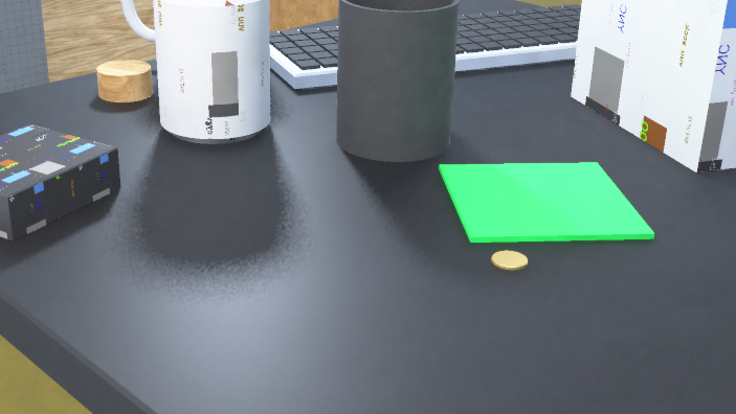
Input: How far from the camera would you say the cylinder at <125, 81> is in mm? Tell me briefly.
Output: I'd say 769 mm.
Input: please estimate depth for the mug at <396, 71>
In mm, please. Tell me briefly.
Output: 656 mm from the camera.
Input: what depth is the jar at <213, 47> at
In mm, please. Tell me briefly.
Output: That's 668 mm.
Input: how far away is the tile at <541, 203> from the camera in this shot
In mm, please. Tell me briefly.
Output: About 620 mm from the camera.
Input: Nearer to camera: the spot at <249, 37>, or the spot at <18, 14>? Tell me briefly.
Output: The spot at <249, 37> is closer.
